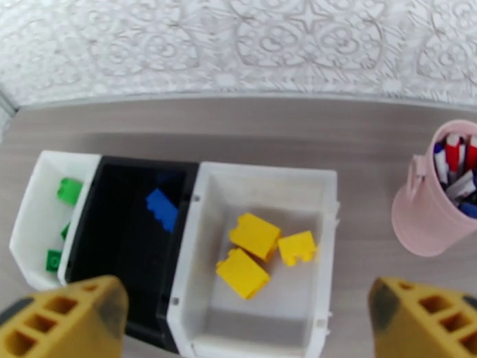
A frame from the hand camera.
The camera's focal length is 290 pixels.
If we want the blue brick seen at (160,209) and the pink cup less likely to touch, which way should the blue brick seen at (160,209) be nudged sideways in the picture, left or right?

left

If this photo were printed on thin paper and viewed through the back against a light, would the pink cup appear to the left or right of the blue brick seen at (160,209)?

left

